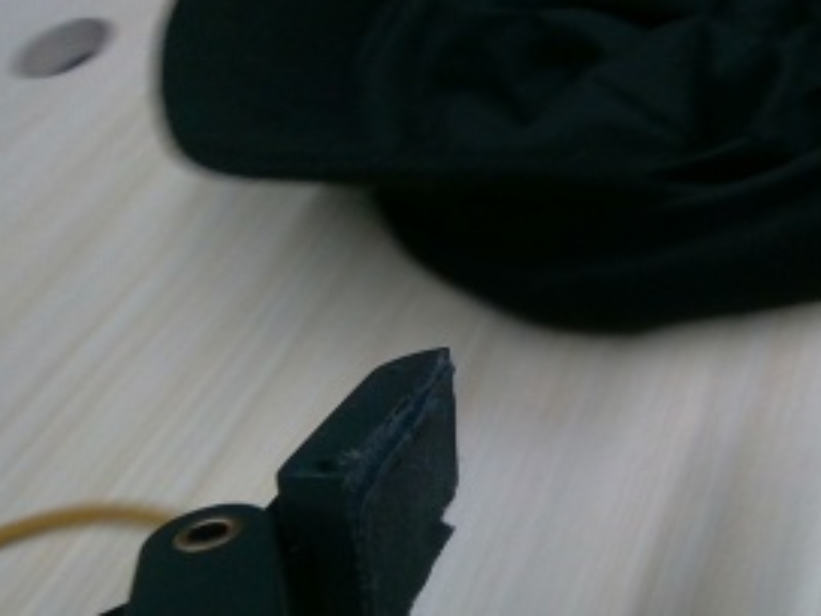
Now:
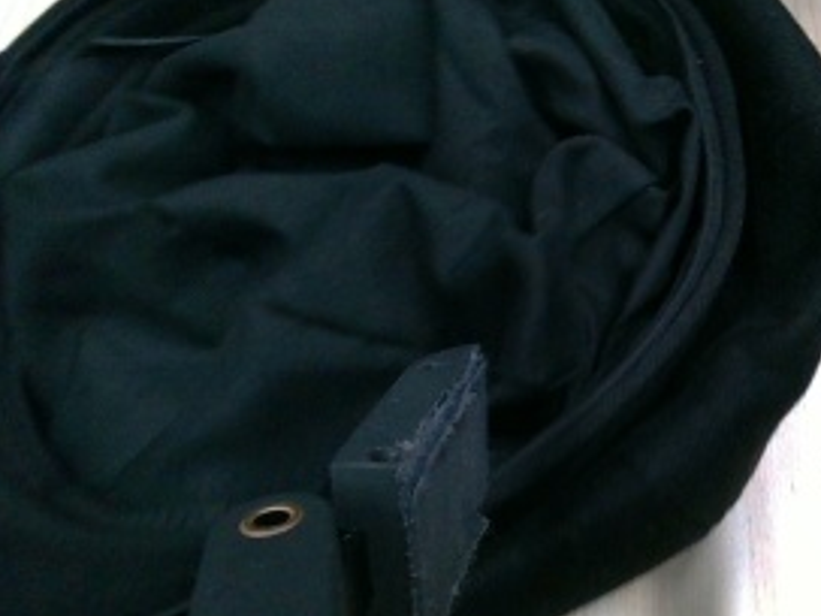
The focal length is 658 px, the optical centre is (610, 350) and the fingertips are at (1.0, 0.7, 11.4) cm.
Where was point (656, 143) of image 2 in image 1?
out of view
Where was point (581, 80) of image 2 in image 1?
out of view
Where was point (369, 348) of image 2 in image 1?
[649, 124]
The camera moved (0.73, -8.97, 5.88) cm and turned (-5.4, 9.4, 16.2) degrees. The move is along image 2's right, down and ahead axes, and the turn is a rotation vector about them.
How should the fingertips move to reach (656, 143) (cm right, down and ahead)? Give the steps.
In image 1: out of view, so can't triangulate
Depth by eye ≈ 16.8 cm
Right of the camera = (x − centre x) × depth ÷ focal length = (656 − 610) × 16.8 ÷ 658 = 1.2 cm
Down from the camera = (y − centre y) × depth ÷ focal length = (143 − 350) × 16.8 ÷ 658 = -5.3 cm
Offset = (right, down, depth) − fingertips = (1.2, -5.3, 16.8) − (1.0, 0.7, 11.4) = (0.2, -6.0, 5.4) cm
If I closed now, would that point be between the fingertips? no
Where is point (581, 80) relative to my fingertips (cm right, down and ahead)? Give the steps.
In image 1: out of view, so can't triangulate
Depth by eye ≈ 17.8 cm
Right of the camera = (x − centre x) × depth ÷ focal length = (581 − 610) × 17.8 ÷ 658 = -0.8 cm
Down from the camera = (y − centre y) × depth ÷ focal length = (80 − 350) × 17.8 ÷ 658 = -7.3 cm
Offset = (right, down, depth) − fingertips = (-0.8, -7.3, 17.8) − (1.0, 0.7, 11.4) = (-1.8, -8.0, 6.4) cm
If I closed now, would that point be between the fingertips? no
